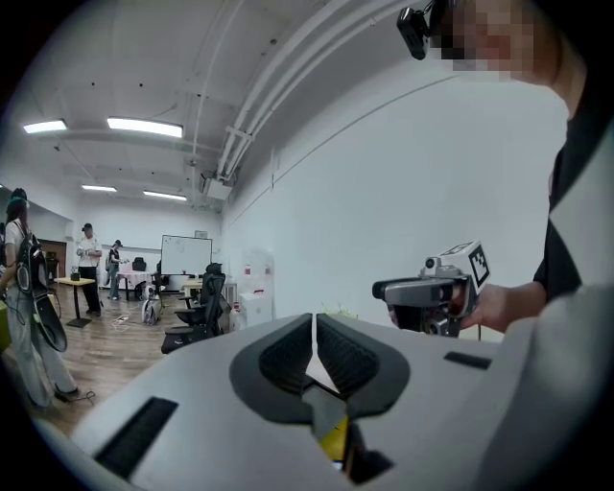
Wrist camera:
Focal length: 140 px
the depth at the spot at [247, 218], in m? roughly 2.326 metres
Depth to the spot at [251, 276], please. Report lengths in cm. roughly 140.4 centimetres
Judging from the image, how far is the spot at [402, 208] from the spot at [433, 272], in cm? roughly 53.9 centimetres
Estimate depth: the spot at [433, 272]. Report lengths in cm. roughly 19.7 centimetres
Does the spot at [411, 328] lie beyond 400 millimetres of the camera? no
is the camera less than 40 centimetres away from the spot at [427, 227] no
